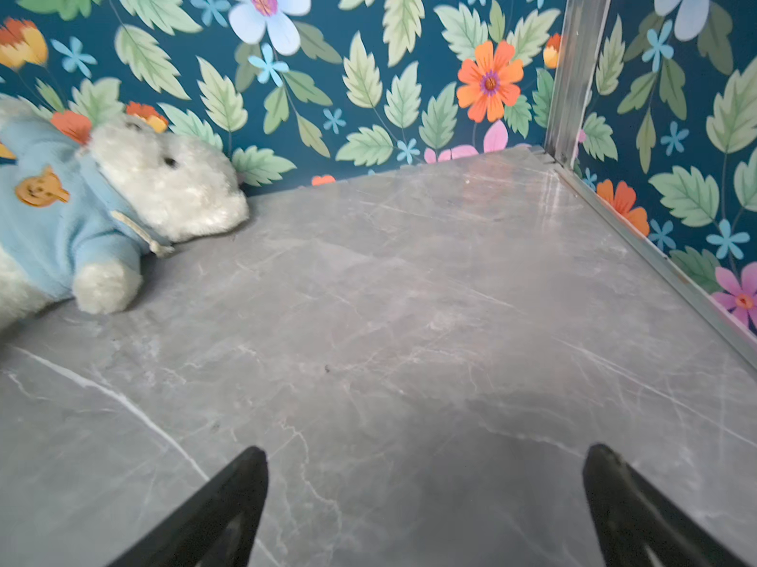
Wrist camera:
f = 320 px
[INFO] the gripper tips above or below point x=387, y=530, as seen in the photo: Above
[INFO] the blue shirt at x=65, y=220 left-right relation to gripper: Left
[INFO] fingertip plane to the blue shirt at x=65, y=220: 7.8 inches
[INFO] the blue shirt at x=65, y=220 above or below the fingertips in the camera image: Above
